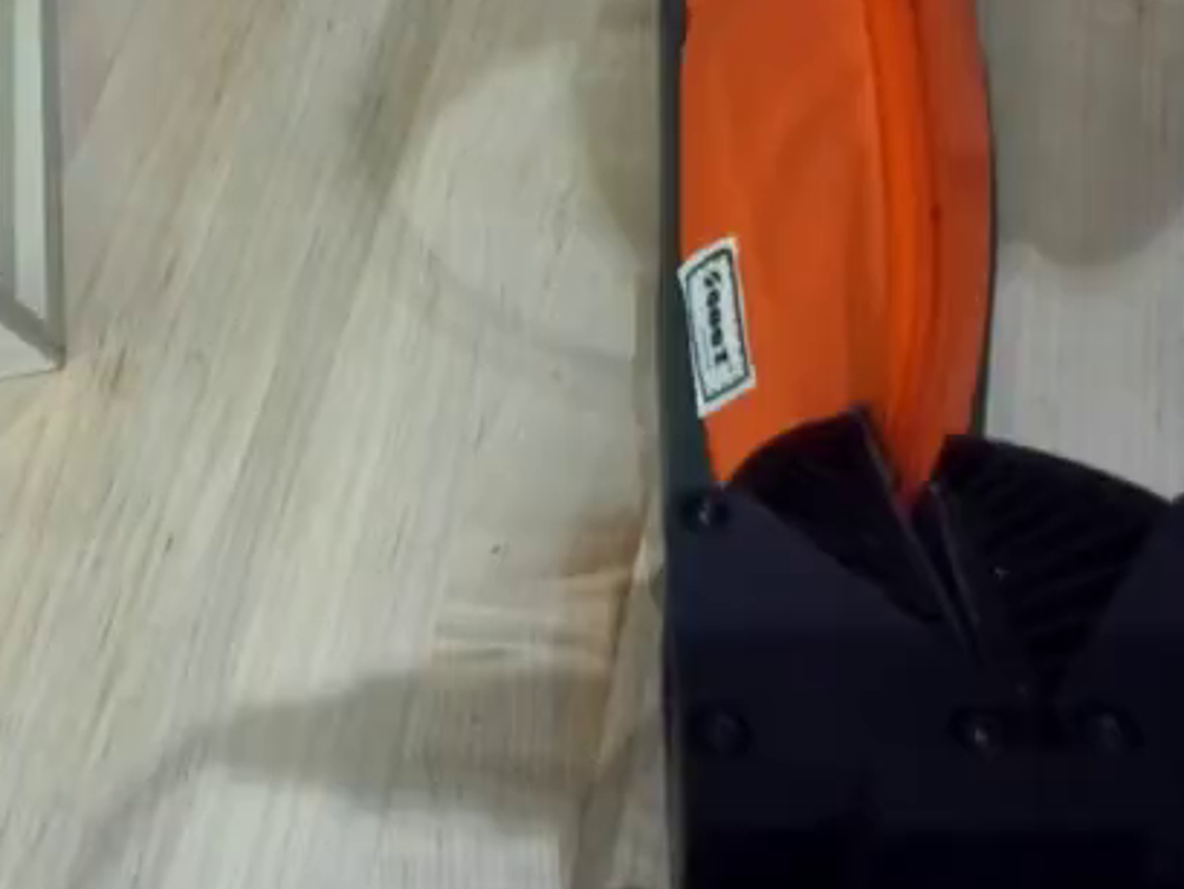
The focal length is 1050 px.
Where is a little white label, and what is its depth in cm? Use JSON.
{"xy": [713, 270], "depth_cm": 23.0}
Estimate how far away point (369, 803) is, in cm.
25.0
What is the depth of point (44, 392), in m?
0.282
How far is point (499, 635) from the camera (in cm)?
26.4
